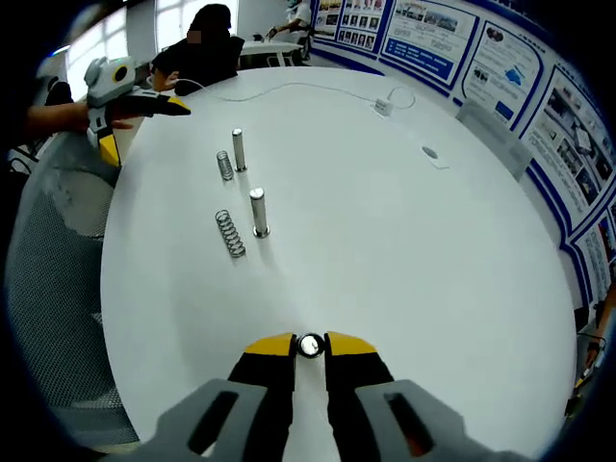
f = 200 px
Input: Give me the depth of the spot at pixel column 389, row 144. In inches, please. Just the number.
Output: 13
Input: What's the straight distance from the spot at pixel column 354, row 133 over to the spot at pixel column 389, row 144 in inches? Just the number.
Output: 3
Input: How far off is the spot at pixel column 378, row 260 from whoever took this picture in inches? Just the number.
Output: 8
